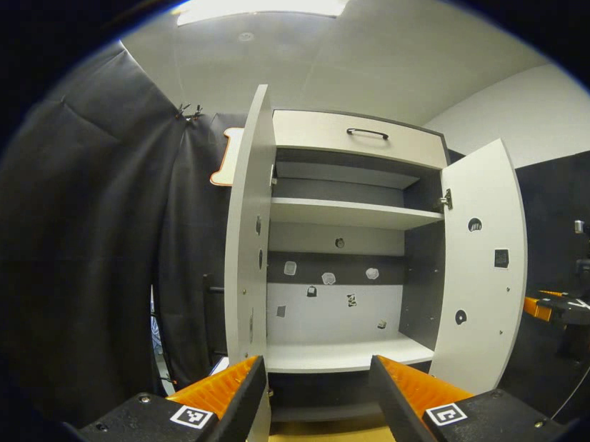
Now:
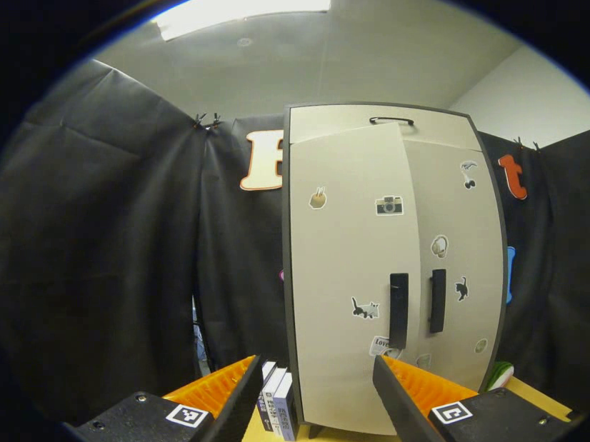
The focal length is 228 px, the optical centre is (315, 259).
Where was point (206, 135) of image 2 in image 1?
[185, 126]
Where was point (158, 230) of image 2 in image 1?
[126, 217]
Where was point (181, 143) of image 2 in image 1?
[160, 132]
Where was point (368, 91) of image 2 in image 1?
[351, 99]
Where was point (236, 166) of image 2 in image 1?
[208, 160]
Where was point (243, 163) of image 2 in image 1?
[216, 157]
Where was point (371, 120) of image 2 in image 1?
[348, 130]
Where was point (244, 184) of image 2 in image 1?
[214, 179]
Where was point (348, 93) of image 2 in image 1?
[331, 99]
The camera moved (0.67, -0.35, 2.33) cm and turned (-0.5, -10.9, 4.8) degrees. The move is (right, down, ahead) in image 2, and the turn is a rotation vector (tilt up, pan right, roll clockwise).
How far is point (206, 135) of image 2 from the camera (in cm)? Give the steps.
Same point in image 1: (185, 126)
Lens distortion: too large to triangulate
Estimated depth ≈ 80.9 cm
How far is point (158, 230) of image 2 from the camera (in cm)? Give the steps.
Same point in image 1: (126, 217)
Lens distortion: too large to triangulate
Estimated depth ≈ 57.2 cm
